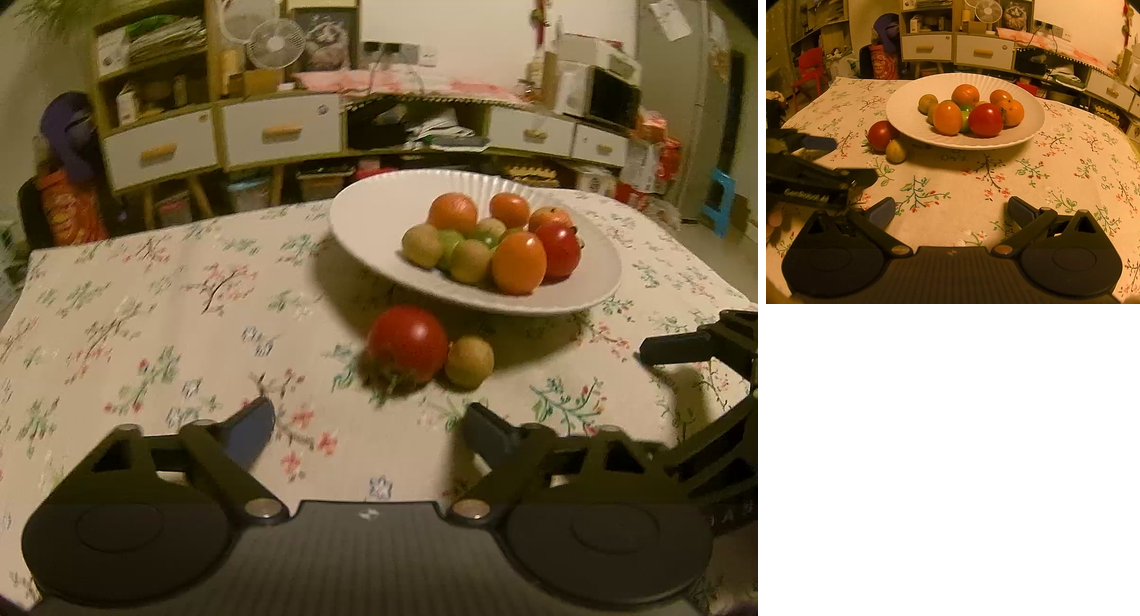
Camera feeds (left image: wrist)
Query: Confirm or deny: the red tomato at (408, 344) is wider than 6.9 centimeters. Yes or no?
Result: no
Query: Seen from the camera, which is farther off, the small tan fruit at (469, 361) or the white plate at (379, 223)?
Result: the white plate
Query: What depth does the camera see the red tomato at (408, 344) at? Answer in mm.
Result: 155 millimeters
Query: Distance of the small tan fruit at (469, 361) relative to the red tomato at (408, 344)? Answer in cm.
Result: 3.1 centimeters
